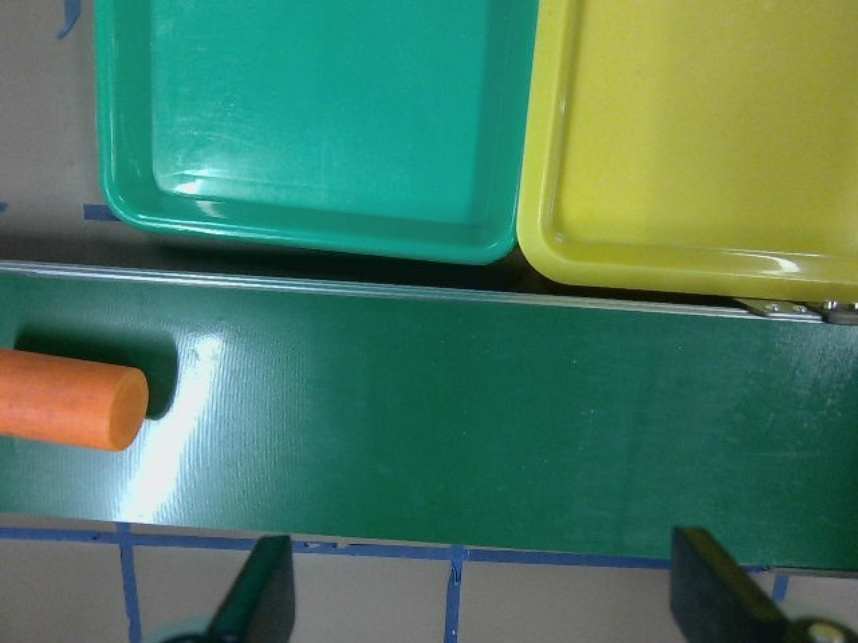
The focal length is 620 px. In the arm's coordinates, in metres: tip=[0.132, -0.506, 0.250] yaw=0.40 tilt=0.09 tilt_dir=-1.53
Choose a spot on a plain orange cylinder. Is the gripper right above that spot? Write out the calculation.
Plain orange cylinder: pixel (63, 401)
Where the gripper would land: (464, 362)
Offset right in the image: about -0.203 m
Offset up in the image: about -0.008 m
Image right, in the arm's axes = (cos(yaw), sin(yaw)) = (cos(0.40), sin(0.40)) = (0.921, 0.389)
Image up, in the arm's axes = (-sin(yaw), cos(yaw)) = (-0.389, 0.921)
Move = offset right * image right + offset up * image up = -0.203 * (0.921, 0.389) + (-0.008) * (-0.389, 0.921) = (-0.184, -0.086) m
Target = tip + move = (0.132, -0.506) + (-0.184, -0.086) = (-0.052, -0.592) m
Distance to move = sqrt((-0.184)^2 + (-0.086)^2) = 0.203 m
Lined up (within 0.02 m)? 0.203 >= 0.02, so no
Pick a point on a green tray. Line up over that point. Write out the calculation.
Green tray: pixel (346, 126)
Where the gripper would land: (464, 362)
Offset right in the image: about -0.068 m
Offset up in the image: about 0.131 m
Image right, in the arm's axes = (cos(yaw), sin(yaw)) = (cos(0.40), sin(0.40)) = (0.921, 0.389)
Image up, in the arm's axes = (-sin(yaw), cos(yaw)) = (-0.389, 0.921)
Move = offset right * image right + offset up * image up = -0.068 * (0.921, 0.389) + 0.131 * (-0.389, 0.921) = (-0.114, 0.094) m
Target = tip + move = (0.132, -0.506) + (-0.114, 0.094) = (0.018, -0.412) m
Distance to move = sqrt((-0.114)^2 + 0.094^2) = 0.148 m
Already lined up (within 0.02 m)? 0.148 >= 0.02, so no
